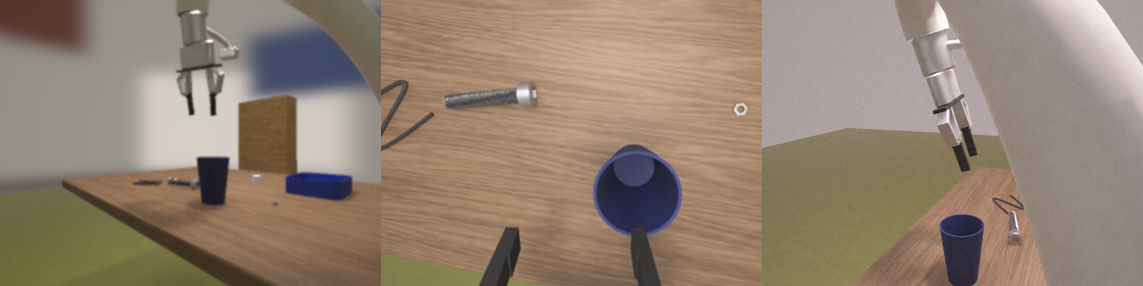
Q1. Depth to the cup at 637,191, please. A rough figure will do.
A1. 355 millimetres

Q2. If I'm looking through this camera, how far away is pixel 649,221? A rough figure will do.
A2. 287 millimetres

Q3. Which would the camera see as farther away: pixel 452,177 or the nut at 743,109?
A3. Pixel 452,177

